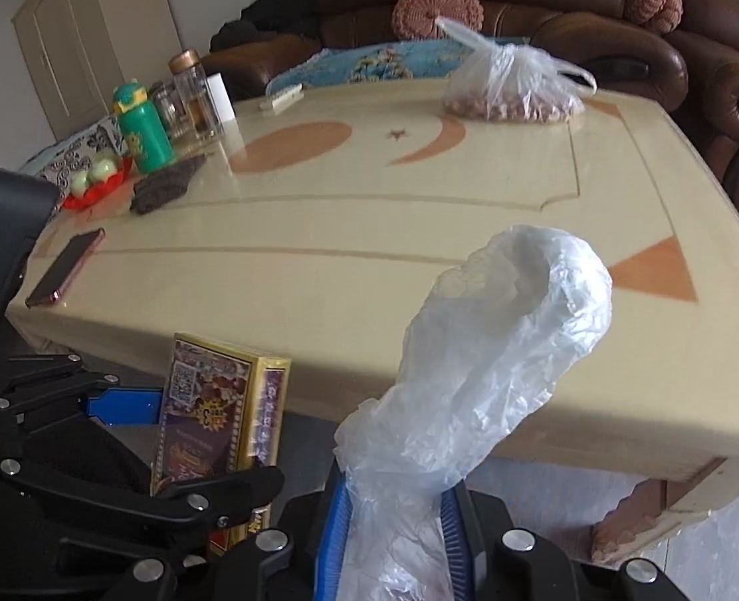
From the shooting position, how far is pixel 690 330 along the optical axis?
9.26 inches

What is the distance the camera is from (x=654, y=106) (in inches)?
23.98

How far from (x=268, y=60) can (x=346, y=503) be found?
171.6 centimetres

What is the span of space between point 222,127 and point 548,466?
0.94 m

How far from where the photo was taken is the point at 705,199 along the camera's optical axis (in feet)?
1.17

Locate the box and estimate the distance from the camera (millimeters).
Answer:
(220,405), 149 millimeters

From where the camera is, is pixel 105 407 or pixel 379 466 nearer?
pixel 379 466

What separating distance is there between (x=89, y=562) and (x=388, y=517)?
7.9 centimetres

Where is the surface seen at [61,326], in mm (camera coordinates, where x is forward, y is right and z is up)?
(439, -419, -17)

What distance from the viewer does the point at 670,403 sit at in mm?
201

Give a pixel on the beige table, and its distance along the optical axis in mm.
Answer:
[399,232], 372 mm

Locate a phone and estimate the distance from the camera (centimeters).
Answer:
[67, 265], 47.9 centimeters

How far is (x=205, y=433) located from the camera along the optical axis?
15.1cm

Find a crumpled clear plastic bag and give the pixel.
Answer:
(506, 345)

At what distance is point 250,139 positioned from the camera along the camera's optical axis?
0.69m

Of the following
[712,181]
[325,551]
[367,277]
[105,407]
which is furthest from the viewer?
[712,181]

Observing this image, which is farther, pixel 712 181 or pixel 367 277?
pixel 712 181

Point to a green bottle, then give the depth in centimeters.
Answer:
(140, 125), 65.9 centimeters

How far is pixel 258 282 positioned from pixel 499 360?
29.1 cm

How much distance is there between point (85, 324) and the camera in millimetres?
399

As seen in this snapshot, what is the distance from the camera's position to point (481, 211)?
0.38 metres

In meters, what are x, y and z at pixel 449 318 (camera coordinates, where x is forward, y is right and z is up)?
(0.114, 0.023, -0.005)
